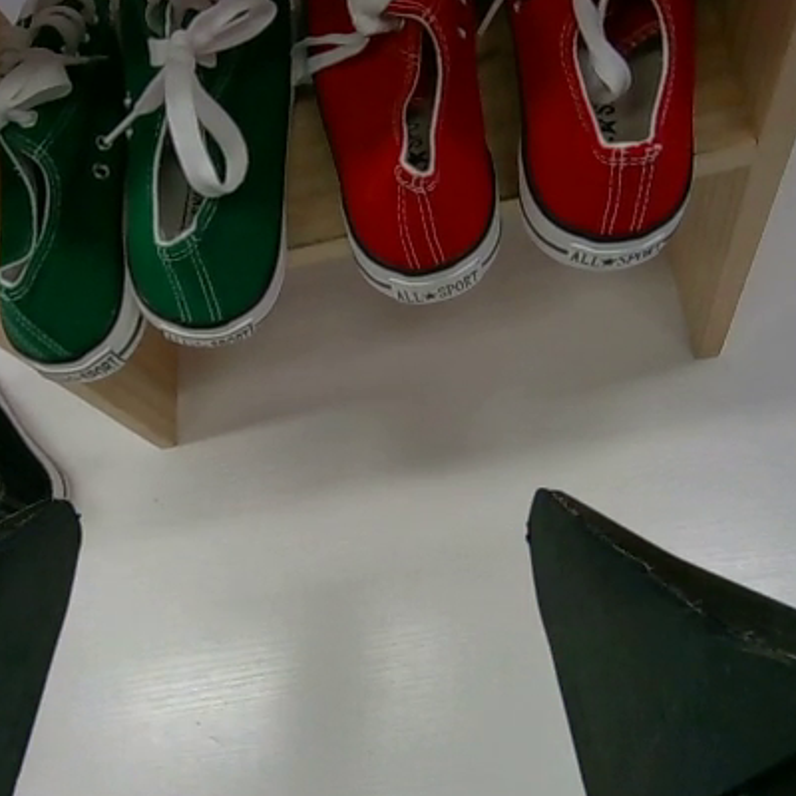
Someone behind the camera has a finger on the green shoe located at [207, 28]. Should I tell them to slide it right or left to reach the shelved shoe located at [599, 0]?
a) right b) left
Answer:
a
Moving sideways at a steady speed, the green shoe located at [207, 28] would exit the picture slowest by heading which way, left or right?
a) left b) right
Answer:
b
Suppose someone nudged the shelved shoe located at [599, 0] farther from the gripper. In the camera's view, would it shift left or right?
a) left b) right
Answer:
b
